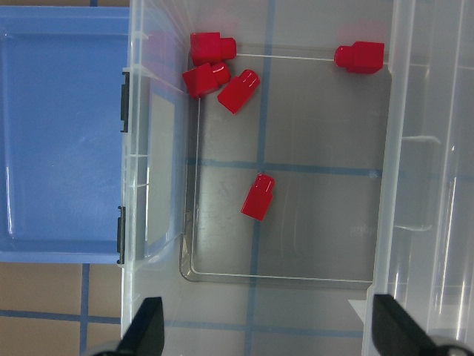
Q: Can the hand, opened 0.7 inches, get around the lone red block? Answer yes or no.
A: No.
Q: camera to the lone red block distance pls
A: Its depth is about 17.6 inches.
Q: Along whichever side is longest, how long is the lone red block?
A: My estimate is 2.4 inches.
